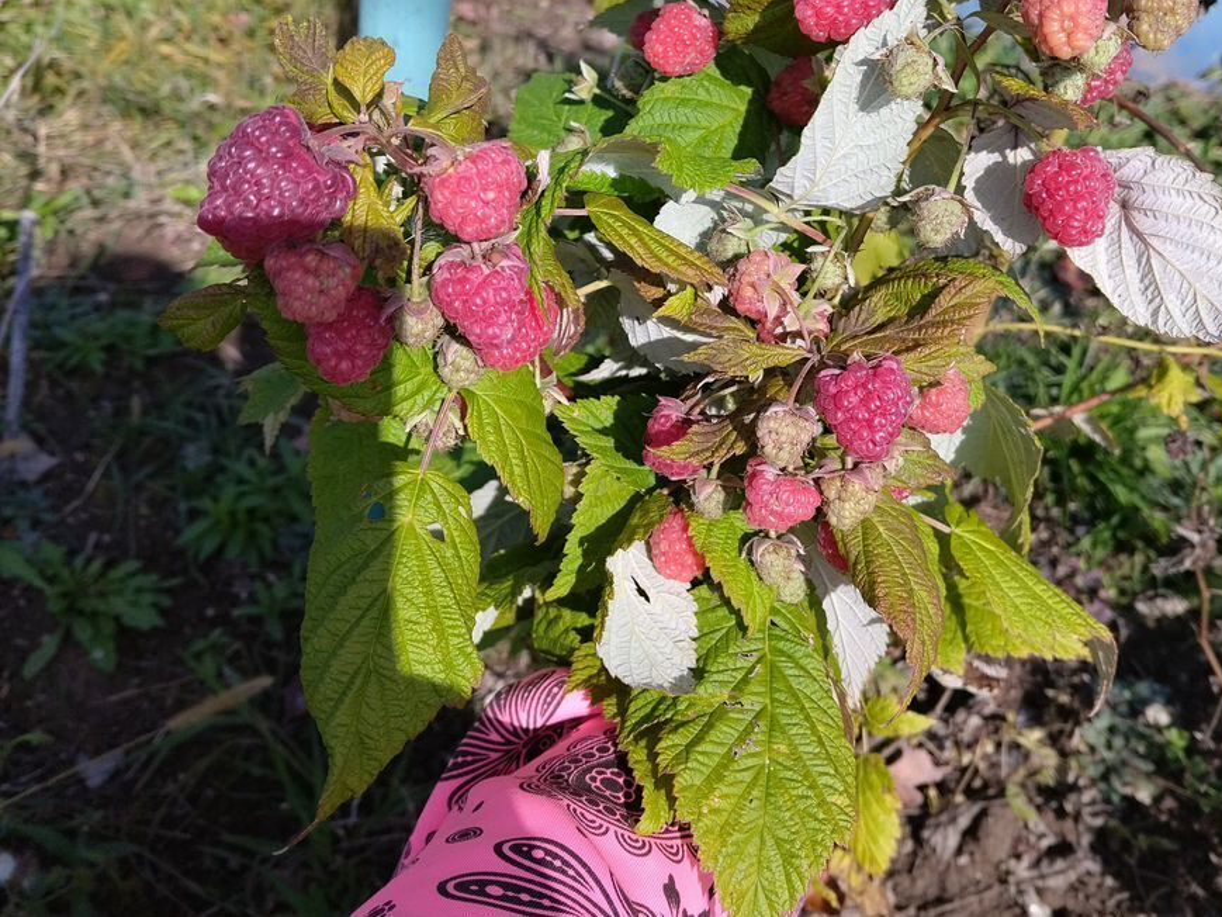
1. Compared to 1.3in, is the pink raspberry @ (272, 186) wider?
no
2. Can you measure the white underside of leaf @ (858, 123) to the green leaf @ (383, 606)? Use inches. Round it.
5
